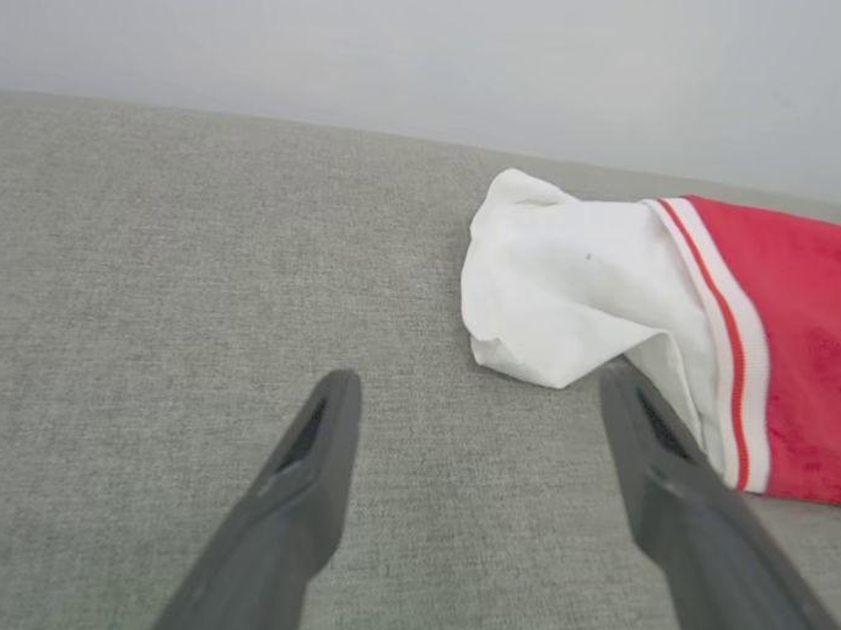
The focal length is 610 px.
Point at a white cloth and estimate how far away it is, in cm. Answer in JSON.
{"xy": [576, 289], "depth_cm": 23.1}
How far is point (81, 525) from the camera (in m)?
0.150
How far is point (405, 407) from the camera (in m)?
0.196
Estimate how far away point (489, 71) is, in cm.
49.9
